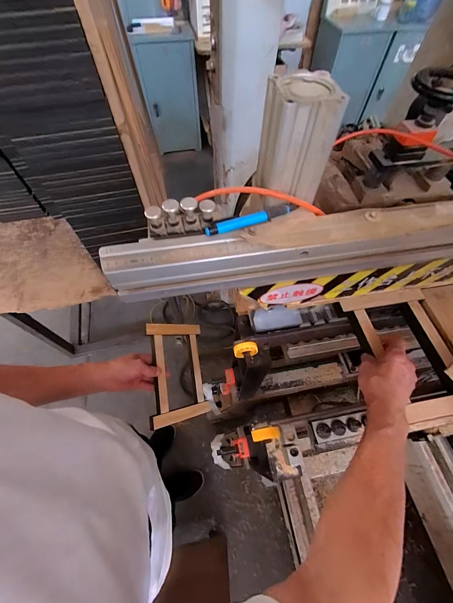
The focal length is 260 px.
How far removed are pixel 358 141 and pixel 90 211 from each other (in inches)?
31.27

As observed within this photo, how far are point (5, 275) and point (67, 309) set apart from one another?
628mm

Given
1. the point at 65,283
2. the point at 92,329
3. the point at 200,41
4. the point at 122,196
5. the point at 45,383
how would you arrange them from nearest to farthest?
the point at 45,383
the point at 122,196
the point at 65,283
the point at 92,329
the point at 200,41

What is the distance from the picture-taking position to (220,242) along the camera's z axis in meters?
0.31

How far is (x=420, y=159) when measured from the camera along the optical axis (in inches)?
22.94

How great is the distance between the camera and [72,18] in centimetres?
37.0

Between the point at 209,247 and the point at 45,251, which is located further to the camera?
the point at 45,251

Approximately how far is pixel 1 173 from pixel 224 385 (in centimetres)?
120.0

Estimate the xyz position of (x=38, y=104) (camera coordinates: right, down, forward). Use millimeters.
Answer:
(-318, -335, 439)

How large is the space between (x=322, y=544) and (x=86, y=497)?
0.24m

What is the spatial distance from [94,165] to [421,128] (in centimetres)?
68.5

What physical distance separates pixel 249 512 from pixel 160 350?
103.7cm

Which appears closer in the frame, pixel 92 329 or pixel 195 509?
pixel 195 509

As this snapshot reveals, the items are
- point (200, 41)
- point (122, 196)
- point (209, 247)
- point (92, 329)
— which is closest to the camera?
point (209, 247)

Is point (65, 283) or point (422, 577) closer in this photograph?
point (65, 283)

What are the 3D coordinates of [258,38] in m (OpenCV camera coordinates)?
(0.072, -0.602, 0.590)

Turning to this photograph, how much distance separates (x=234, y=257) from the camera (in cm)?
31.7

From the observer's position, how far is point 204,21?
1.98 m

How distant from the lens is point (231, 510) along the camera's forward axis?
119.6cm

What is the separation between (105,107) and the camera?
1.525ft

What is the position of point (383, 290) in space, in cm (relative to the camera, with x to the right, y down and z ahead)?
(29.0, -2.1, 47.8)

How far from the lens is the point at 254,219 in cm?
32.0

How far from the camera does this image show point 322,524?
0.943 feet
